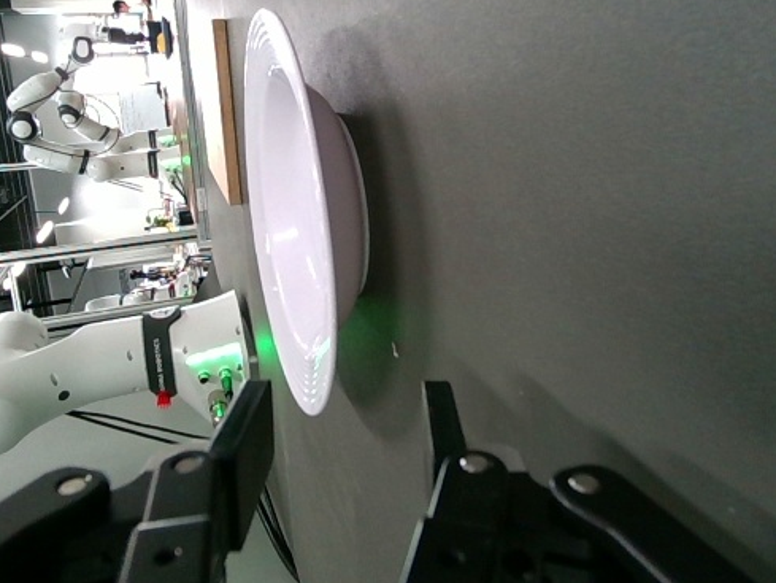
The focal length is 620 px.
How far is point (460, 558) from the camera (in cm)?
8.6
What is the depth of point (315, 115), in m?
0.276
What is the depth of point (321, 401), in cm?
28.5
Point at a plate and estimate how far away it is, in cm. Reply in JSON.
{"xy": [295, 220], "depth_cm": 39.4}
